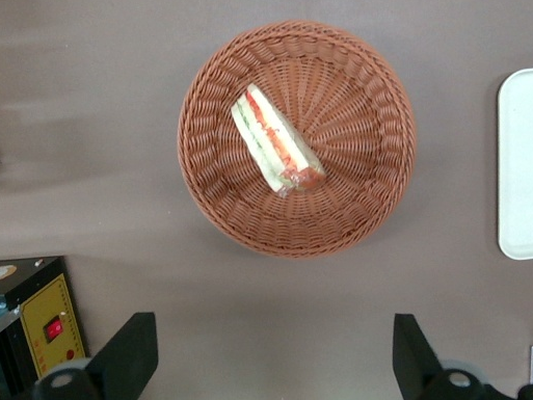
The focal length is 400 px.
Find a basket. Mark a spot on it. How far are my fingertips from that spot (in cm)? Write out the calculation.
Where the fingertips would meet: pixel (278, 319), depth ≈ 16.3 cm
Basket: pixel (373, 202), depth ≈ 52.6 cm
Forward = object depth − fingertip depth = 52.6 − 16.3 = 36.3 cm
Right of the fingertips ≈ 9.7 cm
Down from the fingertips ≈ -3.7 cm
Distance = √(forward² + right² + down²) = √(36.3² + 9.7² + (-3.7)²) = 37.8 cm
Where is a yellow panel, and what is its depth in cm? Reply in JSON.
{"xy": [35, 320], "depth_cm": 53.3}
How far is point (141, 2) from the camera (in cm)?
50.7
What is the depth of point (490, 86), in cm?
52.6
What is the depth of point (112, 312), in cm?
61.4
